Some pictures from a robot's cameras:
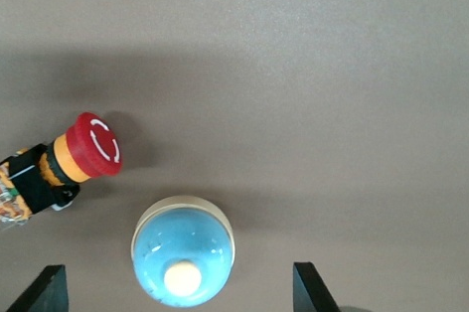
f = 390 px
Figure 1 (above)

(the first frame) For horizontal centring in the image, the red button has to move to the right.
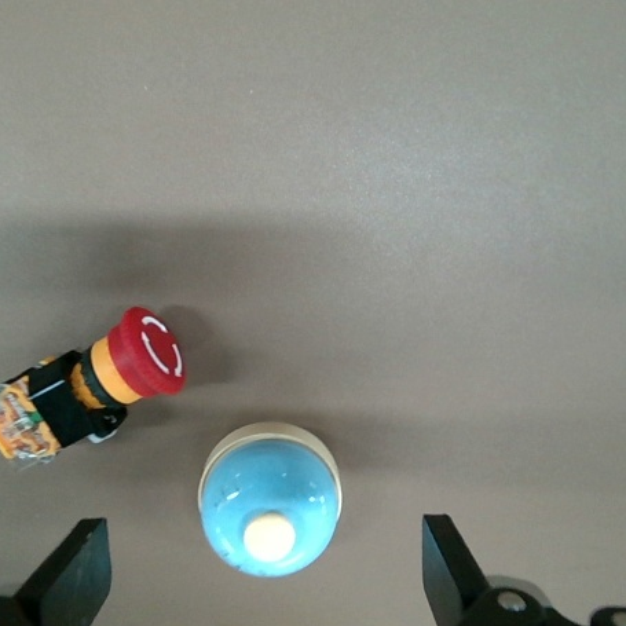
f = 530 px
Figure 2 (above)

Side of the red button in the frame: left.
